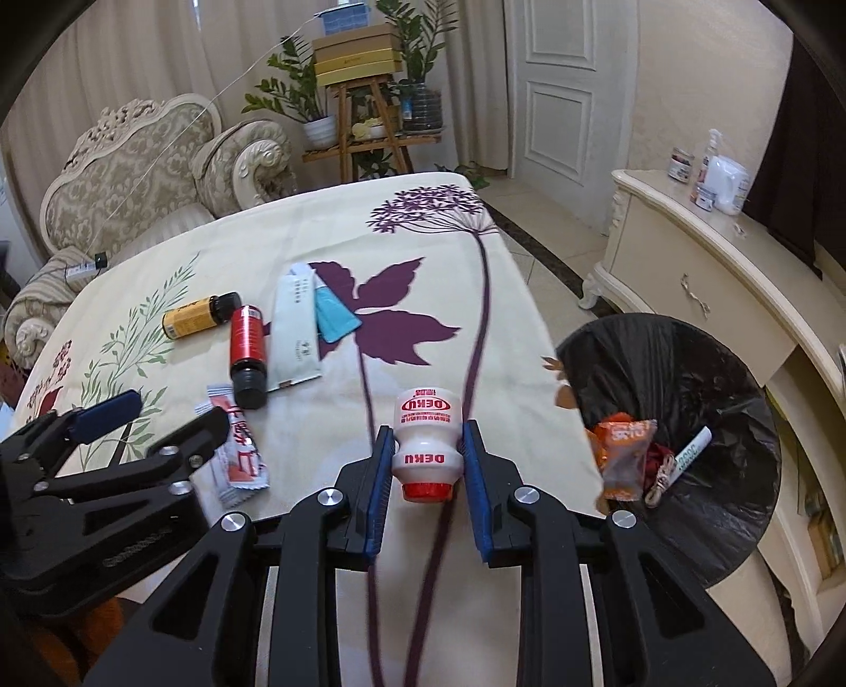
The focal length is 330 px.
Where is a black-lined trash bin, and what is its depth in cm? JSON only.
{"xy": [644, 365], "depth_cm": 27.9}
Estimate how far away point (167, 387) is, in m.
0.18
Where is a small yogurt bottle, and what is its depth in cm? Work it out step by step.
Location: (427, 416)
Edge pixels: (427, 388), (427, 502)
Span in pixels = 502 − 388 = 114 px
Real span ≈ 4.0 cm
Distance = focal length × real span ÷ span in pixels = 330 × 4.0 ÷ 114 = 11.6 cm
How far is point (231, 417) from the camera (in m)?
0.15
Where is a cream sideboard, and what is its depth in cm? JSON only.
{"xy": [694, 275], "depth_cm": 58.3}
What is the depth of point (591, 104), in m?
1.05
